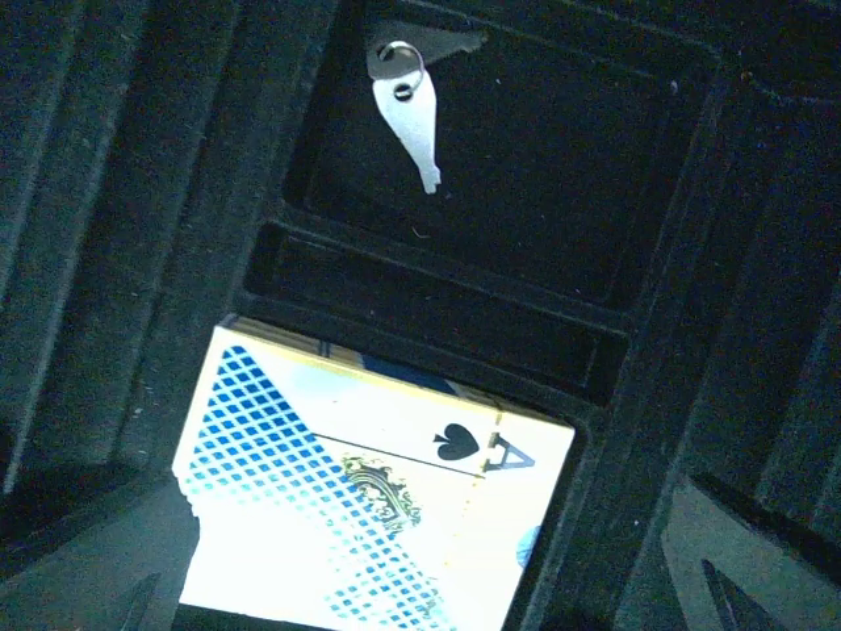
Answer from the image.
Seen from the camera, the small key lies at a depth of fourteen centimetres.
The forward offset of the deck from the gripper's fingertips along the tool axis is two centimetres.
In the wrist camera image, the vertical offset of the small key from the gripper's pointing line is six centimetres up.
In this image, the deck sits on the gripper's left.
